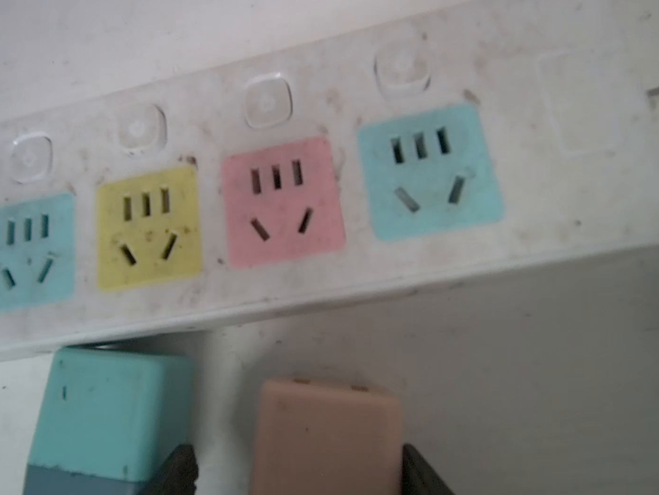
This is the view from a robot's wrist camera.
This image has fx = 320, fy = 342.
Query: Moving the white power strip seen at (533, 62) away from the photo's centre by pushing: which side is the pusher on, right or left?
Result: Left
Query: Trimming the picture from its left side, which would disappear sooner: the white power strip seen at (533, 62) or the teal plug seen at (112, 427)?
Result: The teal plug
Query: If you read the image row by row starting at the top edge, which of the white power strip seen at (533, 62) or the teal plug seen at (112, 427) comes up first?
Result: The white power strip
